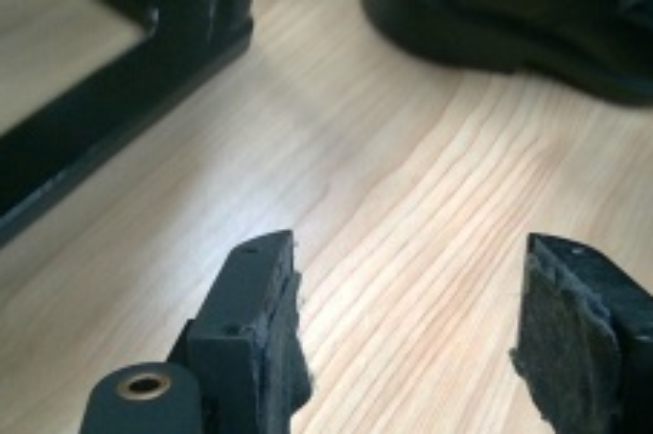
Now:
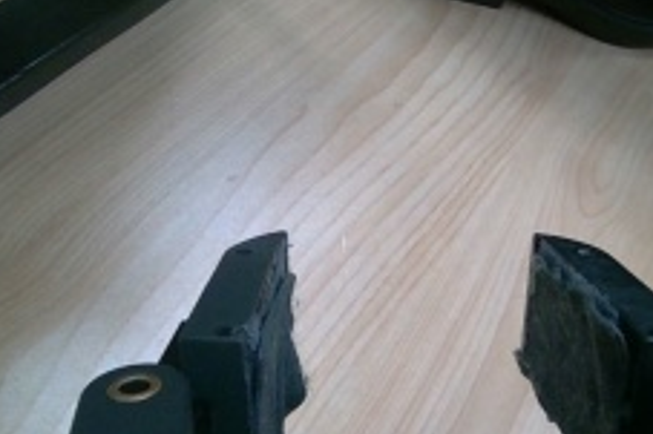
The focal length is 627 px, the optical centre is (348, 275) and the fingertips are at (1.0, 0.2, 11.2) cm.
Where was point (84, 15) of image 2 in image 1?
[123, 110]
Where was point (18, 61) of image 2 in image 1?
[64, 157]
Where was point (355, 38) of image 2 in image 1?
[374, 114]
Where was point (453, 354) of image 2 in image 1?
[471, 428]
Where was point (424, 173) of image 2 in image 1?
[441, 247]
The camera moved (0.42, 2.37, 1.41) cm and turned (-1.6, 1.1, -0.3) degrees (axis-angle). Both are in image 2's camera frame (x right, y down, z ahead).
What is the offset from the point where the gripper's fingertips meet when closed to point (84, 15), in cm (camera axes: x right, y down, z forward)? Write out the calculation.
In image 1: (123, 110)
Lens distortion: small
Corrected for the turn = (123, 110) rotated by (1.6, -1.1, 0.3) degrees = (108, 89)
Parallax in y = 89 - 15 = 74 px
Pixels from centre = 89 - 275 = -186 px
Depth = (focal length * move down - pixels from centre * move ahead) / parallax = (627 * 2.37 - (-186) * 1.41) / 74 = (1485.99 - (-262.26)) / 74 = 1748.25 / 74 = 23.6 cm
Right of the camera = (x - centre x) * depth / focal length = (84 - 348) * 23.6 / 627 = -9.9 cm
Down from the camera = (y - centre y) * depth / focal length = (15 - 275) * 23.6 / 627 = -9.8 cm
From the fingertips = (right, down, depth) - fingertips = (-9.9, -9.8, 23.6) - (1.0, 0.2, 11.2) = (-10.9, -10.0, 12.4) cm
Would closing now pinch that exact spot? no
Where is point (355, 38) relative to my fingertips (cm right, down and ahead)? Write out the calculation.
In image 1: (374, 114)
Lens distortion: small
Corrected for the turn = (374, 114) rotated by (1.6, -1.1, 0.3) degrees = (363, 95)
Parallax in y = 95 - 38 = 57 px
Pixels from centre = 95 - 275 = -180 px
Depth = (focal length * move down - pixels from centre * move ahead) / parallax = (627 * 2.37 - (-180) * 1.41) / 57 = (1485.99 - (-253.8)) / 57 = 1739.79 / 57 = 30.5 cm
Right of the camera = (x - centre x) * depth / focal length = (355 - 348) * 30.5 / 627 = 0.3 cm
Down from the camera = (y - centre y) * depth / focal length = (38 - 275) * 30.5 / 627 = -11.5 cm
From the fingertips = (right, down, depth) - fingertips = (0.3, -11.5, 30.5) - (1.0, 0.2, 11.2) = (-0.7, -11.7, 19.3) cm
Would closing now pinch that exact spot? no
